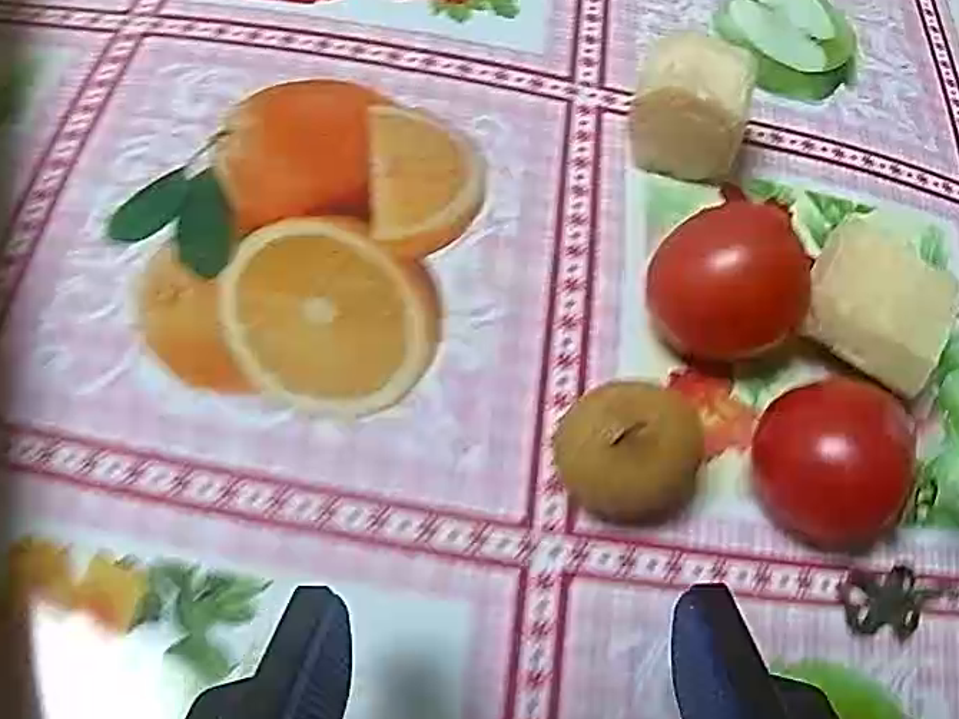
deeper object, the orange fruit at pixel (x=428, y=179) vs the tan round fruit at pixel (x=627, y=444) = orange fruit
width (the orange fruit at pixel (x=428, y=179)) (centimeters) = 3
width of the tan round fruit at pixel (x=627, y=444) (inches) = 1
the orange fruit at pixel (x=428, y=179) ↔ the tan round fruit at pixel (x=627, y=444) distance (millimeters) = 84
